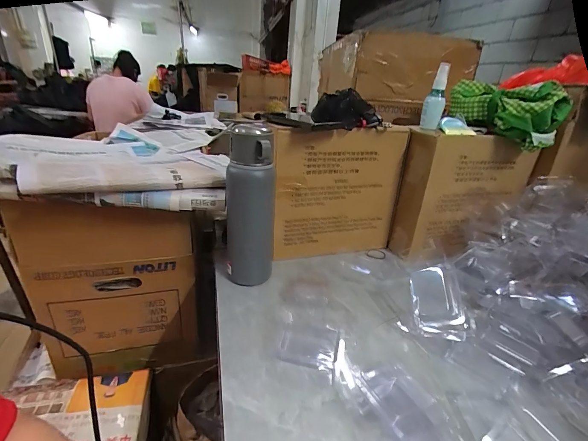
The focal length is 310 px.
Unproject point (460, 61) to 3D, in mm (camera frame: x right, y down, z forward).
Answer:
(409, -391, 753)

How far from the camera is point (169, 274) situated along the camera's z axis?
0.669 meters

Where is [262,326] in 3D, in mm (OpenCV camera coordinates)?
(-48, 160, 464)

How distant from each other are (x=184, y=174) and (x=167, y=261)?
213 mm

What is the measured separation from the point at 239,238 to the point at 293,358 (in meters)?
0.256

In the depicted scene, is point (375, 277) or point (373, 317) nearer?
point (373, 317)

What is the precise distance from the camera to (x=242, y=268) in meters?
0.594

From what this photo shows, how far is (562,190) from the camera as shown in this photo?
0.587 m

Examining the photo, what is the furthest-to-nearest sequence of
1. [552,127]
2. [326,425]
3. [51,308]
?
[51,308] > [552,127] > [326,425]

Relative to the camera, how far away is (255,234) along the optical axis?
576mm

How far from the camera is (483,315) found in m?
0.443

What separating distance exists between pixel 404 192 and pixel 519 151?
237 millimetres

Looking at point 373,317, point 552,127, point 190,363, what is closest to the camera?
point 373,317

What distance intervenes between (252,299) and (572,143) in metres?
0.719

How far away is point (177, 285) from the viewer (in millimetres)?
686

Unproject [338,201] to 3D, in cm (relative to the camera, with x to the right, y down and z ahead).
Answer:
(9.2, -4.0, 62.9)

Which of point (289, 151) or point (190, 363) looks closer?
point (289, 151)

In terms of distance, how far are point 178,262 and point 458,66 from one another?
2.695 ft

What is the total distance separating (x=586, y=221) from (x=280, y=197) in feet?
1.823

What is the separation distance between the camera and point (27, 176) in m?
0.440

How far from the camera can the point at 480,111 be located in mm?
629

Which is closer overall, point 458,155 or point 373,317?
point 373,317

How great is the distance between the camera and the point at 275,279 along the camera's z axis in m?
0.579
